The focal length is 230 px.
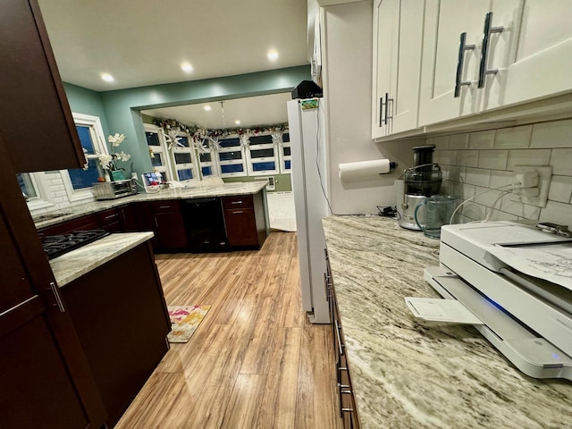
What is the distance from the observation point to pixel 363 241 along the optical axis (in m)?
1.16

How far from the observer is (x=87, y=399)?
1036mm

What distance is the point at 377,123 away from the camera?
4.44 ft

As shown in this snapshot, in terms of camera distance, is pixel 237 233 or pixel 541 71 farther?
pixel 237 233

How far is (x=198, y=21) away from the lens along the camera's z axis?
7.11ft

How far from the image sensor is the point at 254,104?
5.32m

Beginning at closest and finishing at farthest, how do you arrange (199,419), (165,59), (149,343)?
(199,419) → (149,343) → (165,59)

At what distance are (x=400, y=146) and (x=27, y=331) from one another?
204 centimetres

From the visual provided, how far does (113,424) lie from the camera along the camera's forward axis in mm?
1251

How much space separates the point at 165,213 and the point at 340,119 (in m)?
2.92

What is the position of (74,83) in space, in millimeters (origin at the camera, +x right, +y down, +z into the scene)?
(-3063, -1897, 3303)

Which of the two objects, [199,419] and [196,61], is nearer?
[199,419]

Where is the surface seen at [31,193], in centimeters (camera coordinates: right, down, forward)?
(-317, -26, 284)

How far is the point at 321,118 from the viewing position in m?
1.57

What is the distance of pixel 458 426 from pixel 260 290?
7.11 ft

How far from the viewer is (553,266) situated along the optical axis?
470 millimetres

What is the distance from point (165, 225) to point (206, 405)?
8.82 ft

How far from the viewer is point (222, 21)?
2.19 metres

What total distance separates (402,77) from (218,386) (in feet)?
6.47

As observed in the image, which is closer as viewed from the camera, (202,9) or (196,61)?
(202,9)

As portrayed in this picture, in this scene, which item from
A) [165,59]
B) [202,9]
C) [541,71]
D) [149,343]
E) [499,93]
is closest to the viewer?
[541,71]

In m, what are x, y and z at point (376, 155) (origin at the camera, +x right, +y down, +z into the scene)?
(0.61, -0.40, 1.54)

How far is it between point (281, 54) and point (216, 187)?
2234mm
